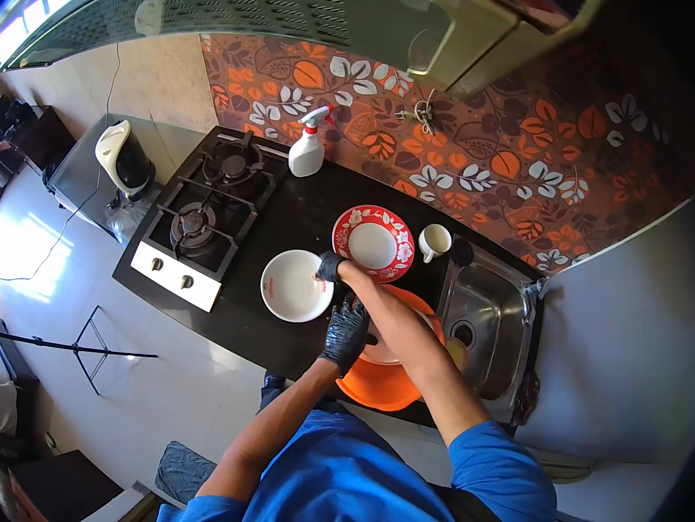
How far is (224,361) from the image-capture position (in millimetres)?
1280

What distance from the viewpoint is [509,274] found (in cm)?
76.9

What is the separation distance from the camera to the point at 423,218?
86.9 centimetres

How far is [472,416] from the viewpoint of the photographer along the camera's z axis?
0.252 metres

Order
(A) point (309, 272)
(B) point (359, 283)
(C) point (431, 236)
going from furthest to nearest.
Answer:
(C) point (431, 236) → (A) point (309, 272) → (B) point (359, 283)

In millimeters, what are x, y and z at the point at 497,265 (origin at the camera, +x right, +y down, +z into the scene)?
(481, 9, 759)

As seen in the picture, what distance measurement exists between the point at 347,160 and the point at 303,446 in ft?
2.428

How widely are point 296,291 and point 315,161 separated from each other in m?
0.381

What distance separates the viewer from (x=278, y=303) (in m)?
0.592

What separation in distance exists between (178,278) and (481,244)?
0.935 meters

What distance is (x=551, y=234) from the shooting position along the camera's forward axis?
0.659 meters

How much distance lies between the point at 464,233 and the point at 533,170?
0.353m

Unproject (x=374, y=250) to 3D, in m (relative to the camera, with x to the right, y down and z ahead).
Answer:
(0.069, -0.027, 0.691)

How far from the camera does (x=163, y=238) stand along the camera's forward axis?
0.597 m

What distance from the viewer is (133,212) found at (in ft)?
3.788

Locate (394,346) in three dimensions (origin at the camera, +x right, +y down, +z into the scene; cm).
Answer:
(7.5, 13.2, 39.9)

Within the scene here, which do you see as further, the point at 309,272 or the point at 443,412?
the point at 309,272

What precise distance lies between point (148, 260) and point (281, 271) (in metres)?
0.388

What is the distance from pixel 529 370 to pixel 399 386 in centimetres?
50.3

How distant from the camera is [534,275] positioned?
855 mm

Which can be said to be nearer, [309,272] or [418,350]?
[418,350]

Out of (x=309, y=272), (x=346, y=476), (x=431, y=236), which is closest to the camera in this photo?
(x=346, y=476)

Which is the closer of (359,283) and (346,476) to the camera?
(346,476)
